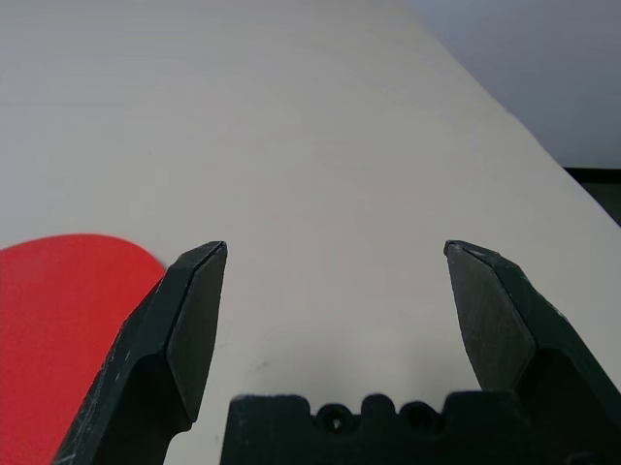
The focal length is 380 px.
Range to the point at [271, 404] in centimeters? No need to be exact. Number only.

6

Give the 3D distance separating the point at [293, 294] and the point at [271, 404]. In centimeters, please. No need to be exact. Number only.

17

What depth would a depth sensor at the camera report for the point at [508, 376] in centimeters? No need to be exact. Number only.

8

depth of the point at [67, 362]
In centimeters, please. No need to be exact. Number only.

20

I'm trying to tell which is farther from the camera, the point at [468, 409] or the point at [293, 294].

point at [293, 294]

quick q: the point at [261, 151] farther from cam than the point at [415, 294]?

Yep.

Length of the straight line joining the point at [261, 151] and the point at [415, 294] in centimeters? No need to be exact. Number only.

20

